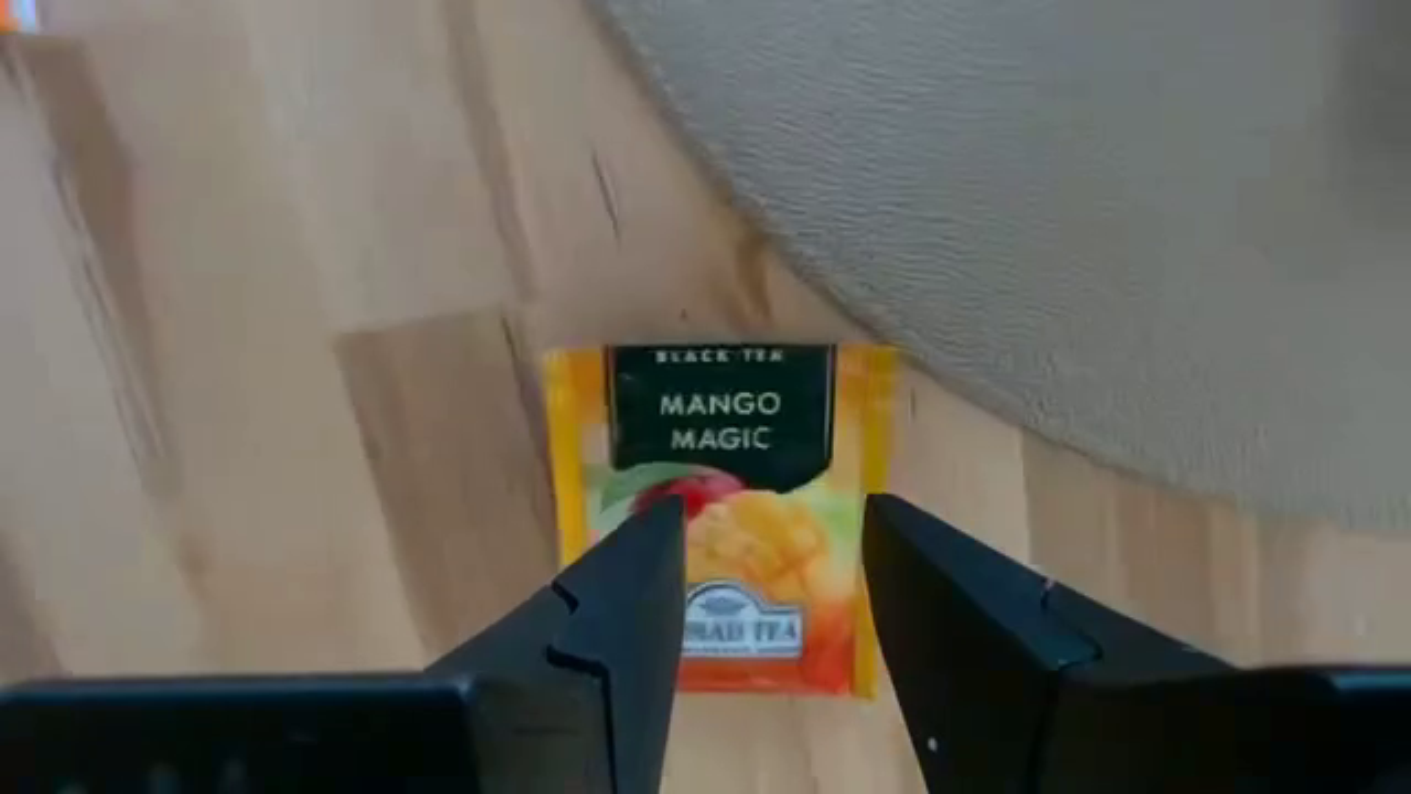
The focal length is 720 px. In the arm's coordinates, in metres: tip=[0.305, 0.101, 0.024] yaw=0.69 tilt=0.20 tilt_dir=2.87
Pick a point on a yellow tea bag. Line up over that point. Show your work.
Yellow tea bag: at (726, 473)
Going straight down, the gripper lands at: (793, 472)
Gap right in the image ≈ -0.013 m
Gap up in the image ≈ 0.000 m
Image right, in the arm's axes = (cos(yaw), sin(yaw)) = (cos(0.69), sin(0.69)) = (0.771, 0.637)
Image up, in the arm's axes = (-sin(yaw), cos(yaw)) = (-0.637, 0.771)
Move = gap right · image right + gap up · image up = -0.013 · (0.771, 0.637) + 0.000 · (-0.637, 0.771) = (-0.010, -0.008) m
New position = tip + move = (0.305, 0.101) + (-0.010, -0.008) = (0.295, 0.093) m
Length of the move = √((-0.010)² + (-0.008)²) = 0.013 m
Lined up before moving (within 0.02 m)? 0.013 < 0.02, so yes
